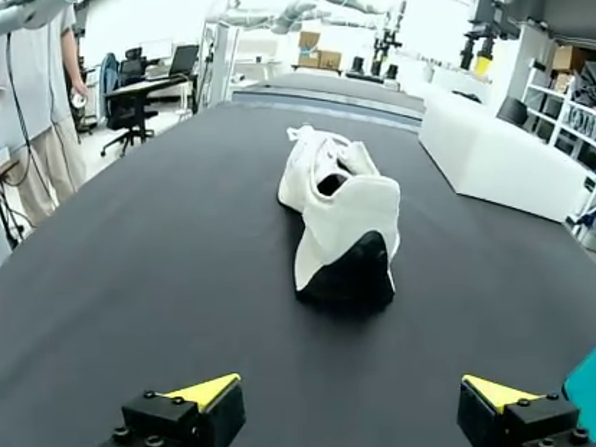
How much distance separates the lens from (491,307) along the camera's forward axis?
26.3 cm

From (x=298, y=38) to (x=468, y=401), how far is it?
473.0 cm

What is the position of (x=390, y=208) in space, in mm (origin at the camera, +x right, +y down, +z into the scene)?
(66, -12, 211)

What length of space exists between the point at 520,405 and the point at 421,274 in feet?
0.84

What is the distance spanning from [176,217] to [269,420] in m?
0.27

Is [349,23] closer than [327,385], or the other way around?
[327,385]

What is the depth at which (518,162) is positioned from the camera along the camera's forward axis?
0.45 metres

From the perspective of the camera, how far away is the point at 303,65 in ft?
13.46

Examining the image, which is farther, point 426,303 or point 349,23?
point 349,23

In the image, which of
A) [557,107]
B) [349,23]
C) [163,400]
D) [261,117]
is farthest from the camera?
[557,107]

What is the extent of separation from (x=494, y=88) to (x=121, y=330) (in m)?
5.21

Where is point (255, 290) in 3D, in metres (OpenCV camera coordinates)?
(-0.039, 0.059, 0.267)

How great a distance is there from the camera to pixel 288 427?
0.16 meters

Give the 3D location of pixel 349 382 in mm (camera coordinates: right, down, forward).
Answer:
(34, 113, 193)

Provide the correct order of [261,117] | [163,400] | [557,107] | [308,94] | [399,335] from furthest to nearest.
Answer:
[557,107] → [308,94] → [261,117] → [399,335] → [163,400]

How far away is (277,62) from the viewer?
4.12 meters

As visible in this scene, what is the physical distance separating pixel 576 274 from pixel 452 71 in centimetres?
399.5

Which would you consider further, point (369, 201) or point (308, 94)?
point (308, 94)

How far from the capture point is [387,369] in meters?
0.20

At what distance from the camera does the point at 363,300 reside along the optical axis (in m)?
0.26

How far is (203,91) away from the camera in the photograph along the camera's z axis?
6.735 ft

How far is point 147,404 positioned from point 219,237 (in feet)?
0.88

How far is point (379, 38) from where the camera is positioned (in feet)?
5.72
